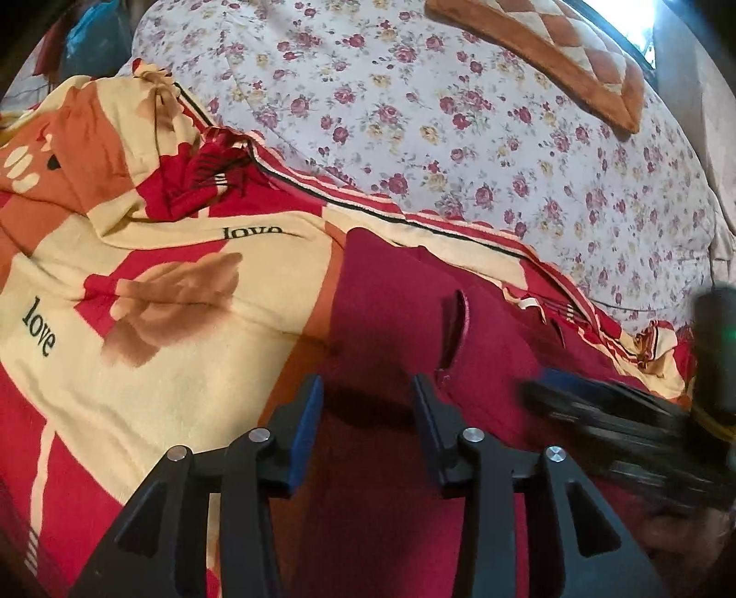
the white floral quilt at <460, 115>/the dark red garment at <391, 313> closer to camera: The dark red garment
depth at point <416, 339>: 16.3cm
camera-to-point <271, 440> distance: 7.5cm
